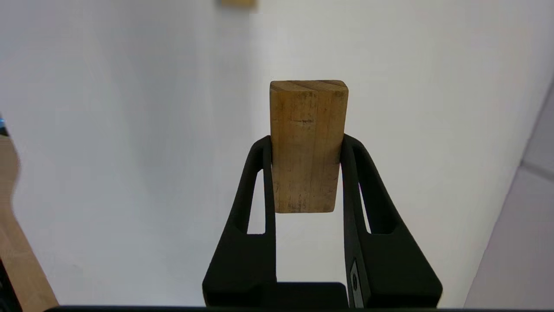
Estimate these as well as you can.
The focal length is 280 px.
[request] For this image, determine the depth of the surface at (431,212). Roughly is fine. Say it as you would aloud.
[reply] Forty-four centimetres
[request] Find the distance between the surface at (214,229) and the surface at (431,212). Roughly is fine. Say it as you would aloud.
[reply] Thirty-three centimetres
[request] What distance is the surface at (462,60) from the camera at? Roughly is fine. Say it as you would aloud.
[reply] Thirty-five centimetres
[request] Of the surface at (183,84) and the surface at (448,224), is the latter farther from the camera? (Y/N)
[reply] Y
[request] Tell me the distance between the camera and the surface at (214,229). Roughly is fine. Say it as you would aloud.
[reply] Thirty-six centimetres
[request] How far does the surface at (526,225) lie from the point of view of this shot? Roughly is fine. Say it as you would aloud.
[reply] Forty-one centimetres
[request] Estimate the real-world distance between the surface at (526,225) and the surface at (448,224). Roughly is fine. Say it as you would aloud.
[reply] Ten centimetres
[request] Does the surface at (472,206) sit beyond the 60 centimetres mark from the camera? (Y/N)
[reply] N
